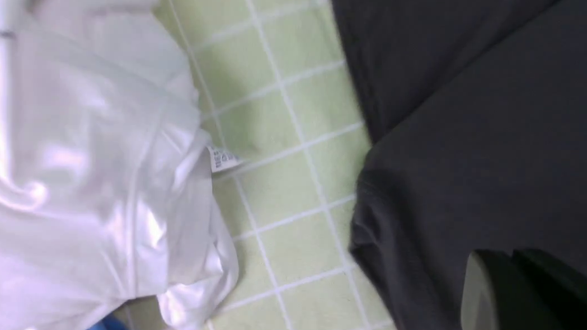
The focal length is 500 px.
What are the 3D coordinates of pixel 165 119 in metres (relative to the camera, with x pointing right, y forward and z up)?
(-0.066, 0.262, 0.023)

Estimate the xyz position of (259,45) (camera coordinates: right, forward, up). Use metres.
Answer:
(-0.020, 0.309, 0.073)

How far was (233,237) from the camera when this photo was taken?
32.0cm

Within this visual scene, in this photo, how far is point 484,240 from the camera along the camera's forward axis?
0.305m

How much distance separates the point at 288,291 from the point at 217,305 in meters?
0.045

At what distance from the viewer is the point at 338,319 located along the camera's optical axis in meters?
0.318

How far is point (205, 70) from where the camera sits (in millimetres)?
314

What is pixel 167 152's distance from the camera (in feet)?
0.865

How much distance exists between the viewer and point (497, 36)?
291 millimetres

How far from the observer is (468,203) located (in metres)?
0.305

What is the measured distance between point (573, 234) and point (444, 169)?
86mm

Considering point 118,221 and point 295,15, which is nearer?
point 118,221

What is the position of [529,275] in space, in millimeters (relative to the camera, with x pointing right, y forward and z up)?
(48, 102, -22)

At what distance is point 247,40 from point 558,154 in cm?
20.0

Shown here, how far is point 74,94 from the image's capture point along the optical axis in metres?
0.241

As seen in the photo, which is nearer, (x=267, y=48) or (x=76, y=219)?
(x=76, y=219)

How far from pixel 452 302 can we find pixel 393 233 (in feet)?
0.182

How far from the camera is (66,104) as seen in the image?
0.239m

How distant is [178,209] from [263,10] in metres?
0.129

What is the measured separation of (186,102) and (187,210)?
6.2cm
